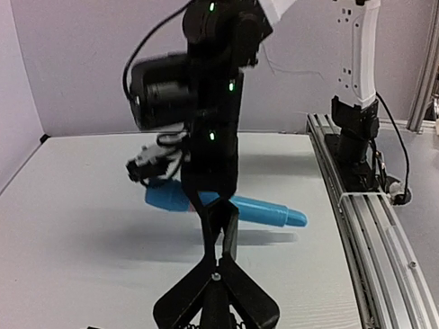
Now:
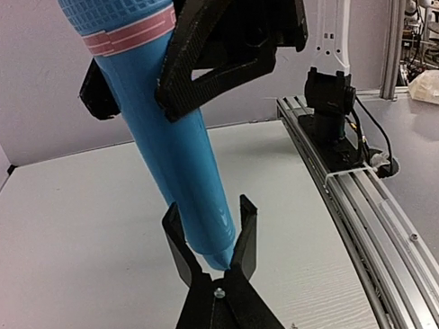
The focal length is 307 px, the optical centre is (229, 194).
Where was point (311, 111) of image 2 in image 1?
[338, 131]
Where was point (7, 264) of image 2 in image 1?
[28, 226]
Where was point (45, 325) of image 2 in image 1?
[56, 287]
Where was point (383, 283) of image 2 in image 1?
[376, 302]
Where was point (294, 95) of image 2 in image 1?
[325, 113]
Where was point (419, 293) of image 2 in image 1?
[408, 317]
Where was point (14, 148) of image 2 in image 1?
[50, 119]
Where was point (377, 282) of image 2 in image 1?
[370, 300]
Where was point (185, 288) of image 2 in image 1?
hidden
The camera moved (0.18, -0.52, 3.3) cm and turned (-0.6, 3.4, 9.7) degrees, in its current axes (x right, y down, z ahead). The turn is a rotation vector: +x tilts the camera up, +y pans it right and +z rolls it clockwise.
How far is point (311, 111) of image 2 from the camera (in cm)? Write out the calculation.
Match in image 1: (338, 131)
Lens distortion: too large to triangulate
Depth ≈ 68.2 cm
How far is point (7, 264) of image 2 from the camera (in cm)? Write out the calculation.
Match in image 1: (28, 226)
Lens distortion: too large to triangulate
Depth ≈ 43.6 cm
